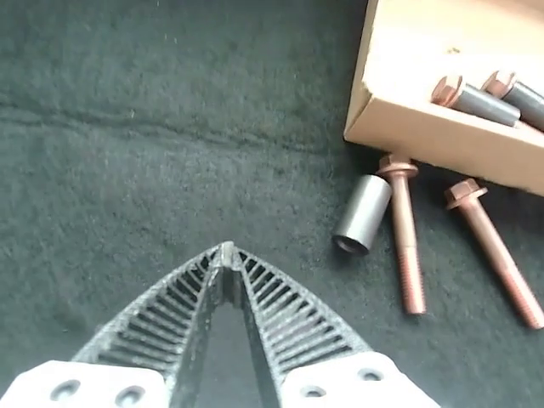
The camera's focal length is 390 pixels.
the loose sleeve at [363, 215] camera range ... 0.176 metres
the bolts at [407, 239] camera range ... 0.182 metres
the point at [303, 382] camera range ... 0.074 metres
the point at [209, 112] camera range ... 0.211 metres
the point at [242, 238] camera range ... 0.179 metres
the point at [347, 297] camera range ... 0.176 metres
